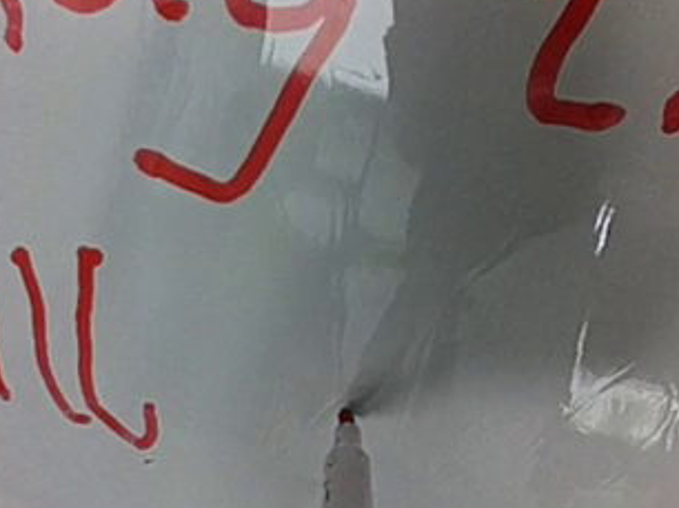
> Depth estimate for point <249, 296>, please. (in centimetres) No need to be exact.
13 centimetres
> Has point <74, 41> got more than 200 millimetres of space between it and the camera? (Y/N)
N
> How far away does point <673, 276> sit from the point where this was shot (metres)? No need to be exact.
0.11 metres
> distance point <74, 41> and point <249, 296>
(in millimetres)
53 millimetres
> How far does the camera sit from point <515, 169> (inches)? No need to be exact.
4 inches
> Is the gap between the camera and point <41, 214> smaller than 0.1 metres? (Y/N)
N
